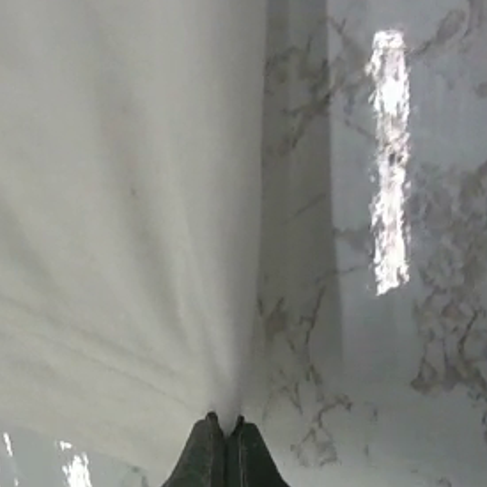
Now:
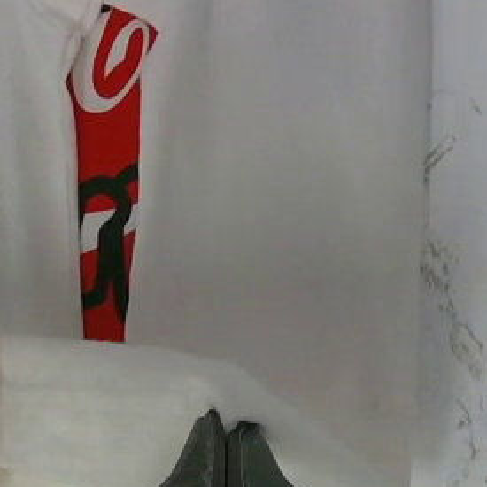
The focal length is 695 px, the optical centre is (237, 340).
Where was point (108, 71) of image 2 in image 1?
out of view
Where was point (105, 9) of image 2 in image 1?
out of view
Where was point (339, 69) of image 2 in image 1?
out of view
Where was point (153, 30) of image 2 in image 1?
out of view
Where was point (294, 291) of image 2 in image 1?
out of view
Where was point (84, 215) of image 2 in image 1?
out of view
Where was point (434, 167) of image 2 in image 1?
out of view
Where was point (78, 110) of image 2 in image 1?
out of view
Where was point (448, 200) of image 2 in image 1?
out of view
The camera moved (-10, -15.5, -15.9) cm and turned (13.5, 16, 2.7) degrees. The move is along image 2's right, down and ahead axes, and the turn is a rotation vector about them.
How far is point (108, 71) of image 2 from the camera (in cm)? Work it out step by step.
Match in image 1: out of view, so can't triangulate
Depth: about 28.9 cm
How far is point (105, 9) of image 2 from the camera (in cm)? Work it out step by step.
Match in image 1: out of view, so can't triangulate
Depth: about 28.5 cm
